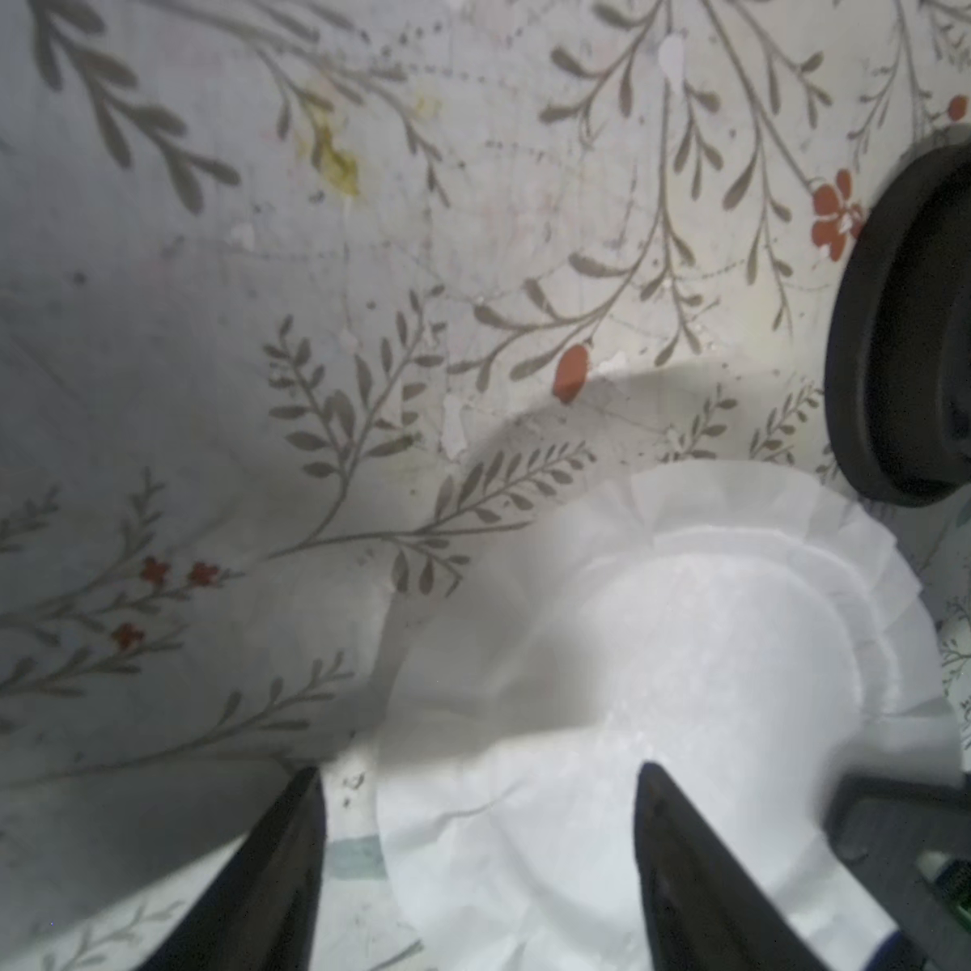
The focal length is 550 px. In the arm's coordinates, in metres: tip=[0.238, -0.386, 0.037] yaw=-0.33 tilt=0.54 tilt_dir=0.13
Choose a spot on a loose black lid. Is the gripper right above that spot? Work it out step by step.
Loose black lid: pixel (961, 328)
Going straight down, the gripper lands at: (455, 766)
Gap right in the picture ≈ 0.121 m
Gap up in the picture ≈ 0.075 m
Picture right, in the arm's axes = (cos(yaw), sin(yaw)) = (cos(-0.33), sin(-0.33)) = (0.946, -0.324)
Picture up, in the arm's axes = (-sin(yaw), cos(yaw)) = (0.324, 0.946)
Move = gap right × picture right + gap up × picture up = 0.121 × (0.946, -0.324) + 0.075 × (0.324, 0.946) = (0.139, 0.032) m
Target = tip + move = (0.238, -0.386) + (0.139, 0.032) = (0.377, -0.354) m
Distance to move = √(0.139² + 0.032²) = 0.143 m
Lined up (within 0.02 m)? 0.143 ≥ 0.02, so no
